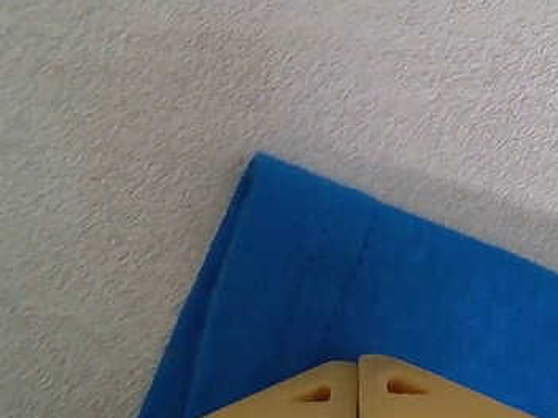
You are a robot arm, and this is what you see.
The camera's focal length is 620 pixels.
Tell me the distance from the viewpoint to the spot at pixel (140, 328). approximately 9.5 centimeters
From where this photo was taken, how far away is the spot at pixel (45, 259)? approximately 9.1 centimeters
Camera distance of the spot at pixel (196, 412)? approximately 9.7 centimeters
How distant is the spot at pixel (323, 340) from the spot at pixel (196, 412)? approximately 2.2 centimeters
Taking depth into account, what's the distance between the spot at pixel (140, 328) and the spot at pixel (406, 356)? approximately 4.1 centimeters
